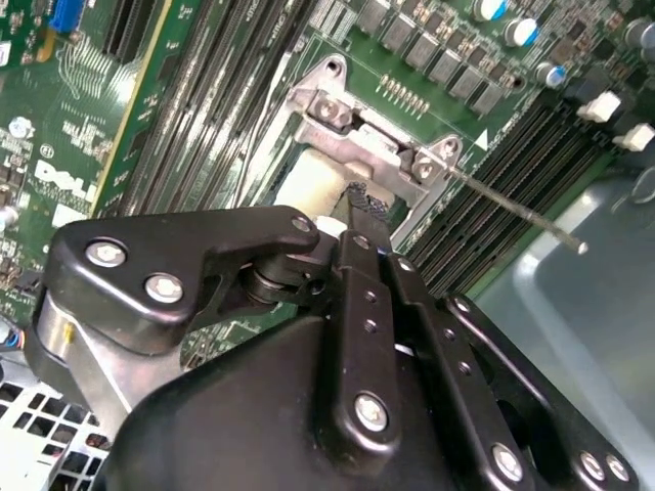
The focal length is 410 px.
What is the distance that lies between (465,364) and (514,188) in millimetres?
112

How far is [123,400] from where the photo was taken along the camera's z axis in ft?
0.203

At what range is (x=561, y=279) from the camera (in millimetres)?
171

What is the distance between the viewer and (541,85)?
0.151 metres

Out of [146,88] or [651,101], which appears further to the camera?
[651,101]

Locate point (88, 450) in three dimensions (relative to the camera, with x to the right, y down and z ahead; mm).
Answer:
(-141, 123, 238)

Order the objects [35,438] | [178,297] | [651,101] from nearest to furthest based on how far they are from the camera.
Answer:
[178,297] → [651,101] → [35,438]

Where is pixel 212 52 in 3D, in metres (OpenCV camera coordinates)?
(-0.040, -0.068, 0.143)

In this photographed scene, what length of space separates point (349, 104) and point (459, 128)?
0.044 m

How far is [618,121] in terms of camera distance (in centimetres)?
14.1

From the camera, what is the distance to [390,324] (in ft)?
0.287

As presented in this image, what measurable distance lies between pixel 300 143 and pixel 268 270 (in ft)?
0.230

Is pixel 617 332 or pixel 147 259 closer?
pixel 147 259

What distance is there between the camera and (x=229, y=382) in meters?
0.063

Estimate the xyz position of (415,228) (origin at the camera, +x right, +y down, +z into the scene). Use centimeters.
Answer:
(4.0, -0.7, 18.1)

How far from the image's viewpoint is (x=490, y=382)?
107mm

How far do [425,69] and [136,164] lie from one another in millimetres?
116

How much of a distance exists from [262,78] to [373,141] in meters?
0.047

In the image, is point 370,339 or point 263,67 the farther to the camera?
point 263,67

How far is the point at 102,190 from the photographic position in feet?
0.457

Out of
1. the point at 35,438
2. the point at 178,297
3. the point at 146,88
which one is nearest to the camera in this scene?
the point at 178,297

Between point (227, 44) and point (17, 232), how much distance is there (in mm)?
130

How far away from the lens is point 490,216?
179 mm
